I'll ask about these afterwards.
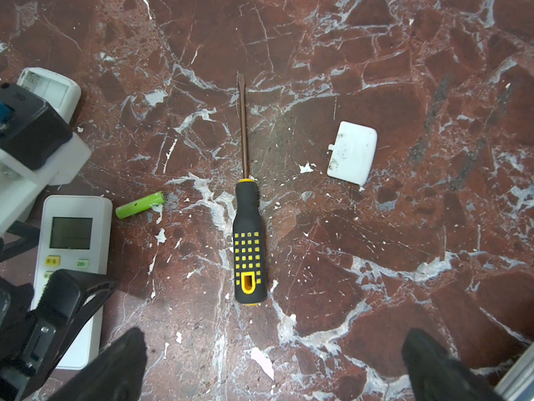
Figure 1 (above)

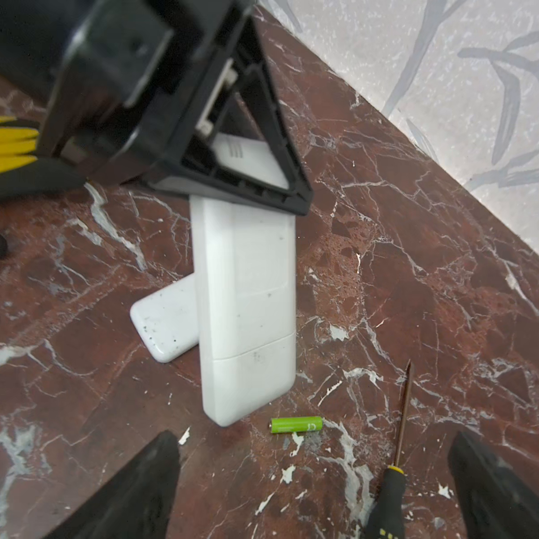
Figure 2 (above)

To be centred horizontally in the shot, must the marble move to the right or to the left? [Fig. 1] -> left
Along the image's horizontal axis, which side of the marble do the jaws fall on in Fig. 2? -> right
